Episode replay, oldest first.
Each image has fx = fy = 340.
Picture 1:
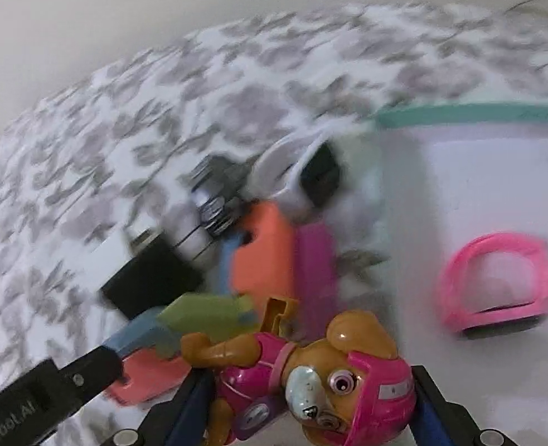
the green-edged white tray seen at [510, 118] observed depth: 6.8 in.
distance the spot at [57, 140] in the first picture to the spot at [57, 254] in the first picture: 8.8 in.
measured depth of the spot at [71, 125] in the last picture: 16.1 in.
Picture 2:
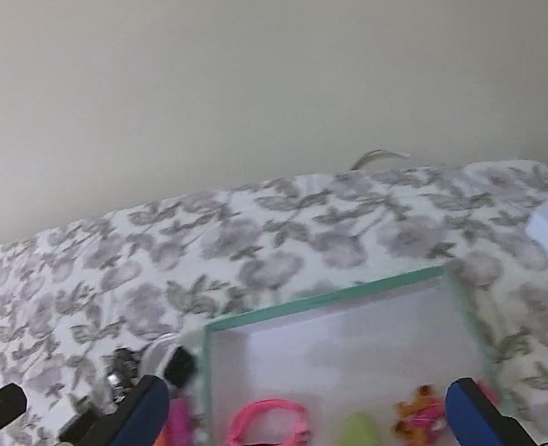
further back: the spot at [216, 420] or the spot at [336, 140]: The spot at [336, 140].
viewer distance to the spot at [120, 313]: 14.6 in.
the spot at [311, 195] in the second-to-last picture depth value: 7.6 in.
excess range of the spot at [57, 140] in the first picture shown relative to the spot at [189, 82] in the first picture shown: 2.9 in.
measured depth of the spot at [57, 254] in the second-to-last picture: 10.9 in.
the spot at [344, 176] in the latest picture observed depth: 17.6 in.
